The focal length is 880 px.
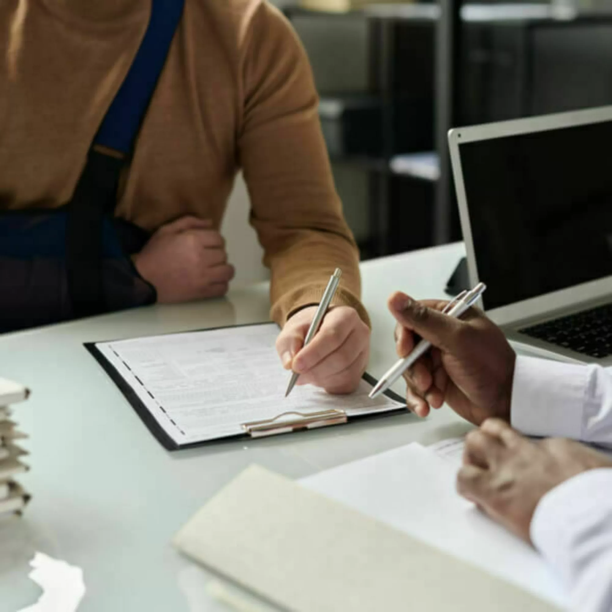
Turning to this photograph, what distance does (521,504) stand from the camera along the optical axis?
0.60m

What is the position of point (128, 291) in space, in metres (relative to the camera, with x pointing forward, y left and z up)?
(1.20, 0.24, 0.02)

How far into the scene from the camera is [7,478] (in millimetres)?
624

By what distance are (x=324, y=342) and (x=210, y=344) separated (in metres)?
0.20

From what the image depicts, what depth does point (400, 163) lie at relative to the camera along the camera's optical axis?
10.2 feet

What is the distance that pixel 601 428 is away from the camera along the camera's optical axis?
2.41 feet

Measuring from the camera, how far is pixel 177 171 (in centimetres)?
125

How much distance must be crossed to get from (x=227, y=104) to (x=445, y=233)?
5.00 ft

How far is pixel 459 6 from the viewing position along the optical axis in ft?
8.16

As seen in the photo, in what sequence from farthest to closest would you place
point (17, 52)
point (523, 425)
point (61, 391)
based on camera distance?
point (17, 52) → point (61, 391) → point (523, 425)

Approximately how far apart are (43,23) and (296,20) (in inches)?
85.1

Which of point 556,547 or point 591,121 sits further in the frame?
point 591,121

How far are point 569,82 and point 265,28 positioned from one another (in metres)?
1.68

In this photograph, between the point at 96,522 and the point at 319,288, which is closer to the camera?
the point at 96,522

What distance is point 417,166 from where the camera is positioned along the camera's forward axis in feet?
9.95

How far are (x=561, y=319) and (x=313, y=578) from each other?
63 cm

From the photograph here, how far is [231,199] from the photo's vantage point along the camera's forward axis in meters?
2.30

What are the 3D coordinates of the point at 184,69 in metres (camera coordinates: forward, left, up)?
(1.22, 0.17, 0.33)

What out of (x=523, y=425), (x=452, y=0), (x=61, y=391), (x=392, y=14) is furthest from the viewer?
(x=392, y=14)

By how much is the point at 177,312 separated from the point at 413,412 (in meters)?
0.43

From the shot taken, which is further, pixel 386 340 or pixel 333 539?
pixel 386 340

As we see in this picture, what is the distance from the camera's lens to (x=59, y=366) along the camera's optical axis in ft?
3.14

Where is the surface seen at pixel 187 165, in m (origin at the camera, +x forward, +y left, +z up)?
(1.25, 0.17, 0.20)
